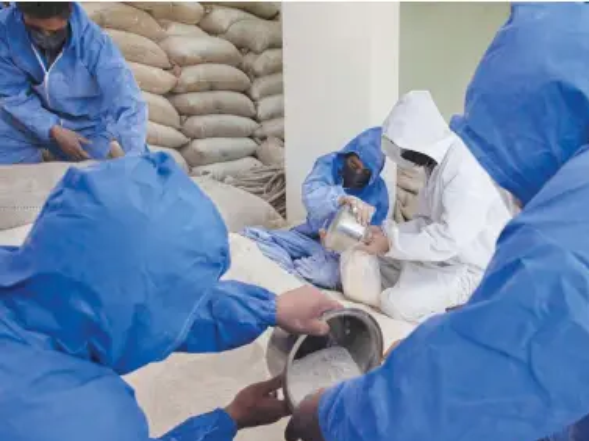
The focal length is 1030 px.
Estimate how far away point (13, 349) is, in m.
2.362
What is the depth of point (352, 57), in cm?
468.0
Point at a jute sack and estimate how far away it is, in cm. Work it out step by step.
Pixel: (239, 207)
Edges: (196, 182), (280, 227)
Apparent size = sqrt((280 - 196)^2 + (227 - 182)^2) = 95 px
Physical size ≈ 44.5 cm
Distance from the camera = focal length * physical size / apparent size = 1030 * 44.5 / 95 = 482.5 cm
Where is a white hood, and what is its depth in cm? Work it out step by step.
Pixel: (417, 127)
Edges: (392, 110), (447, 150)
Apparent size = sqrt((447 - 392)^2 + (150 - 110)^2) = 68 px
Physical size ≈ 26.1 cm
Distance from the camera = focal length * physical size / apparent size = 1030 * 26.1 / 68 = 395.3 cm
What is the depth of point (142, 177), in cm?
244.4
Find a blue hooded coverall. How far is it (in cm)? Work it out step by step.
Pixel: (322, 210)
Edges: (285, 269), (380, 129)
Apparent size = sqrt((380 - 285)^2 + (269 - 129)^2) = 169 px
Physical size ≈ 73.3 cm
Distance from the camera = focal length * physical size / apparent size = 1030 * 73.3 / 169 = 446.7 cm
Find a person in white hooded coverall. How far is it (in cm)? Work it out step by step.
Pixel: (439, 219)
Edges: (430, 94), (435, 313)
Apparent size = sqrt((435 - 430)^2 + (313 - 94)^2) = 219 px
Physical size ≈ 83.5 cm
Distance from the camera = focal length * physical size / apparent size = 1030 * 83.5 / 219 = 392.7 cm
